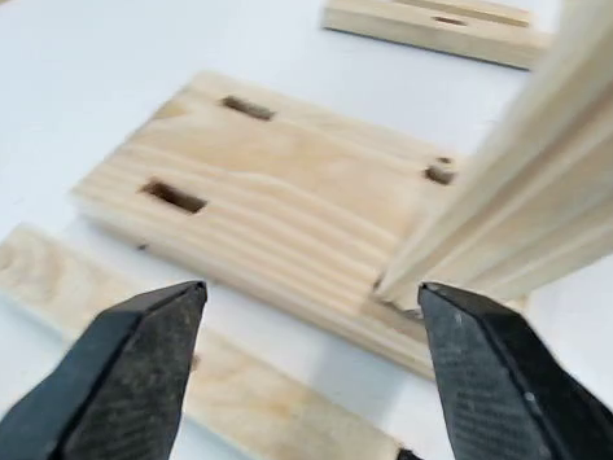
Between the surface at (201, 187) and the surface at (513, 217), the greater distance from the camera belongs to the surface at (201, 187).
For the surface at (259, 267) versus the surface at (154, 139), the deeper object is the surface at (154, 139).
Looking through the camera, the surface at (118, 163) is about 8.8 in away.
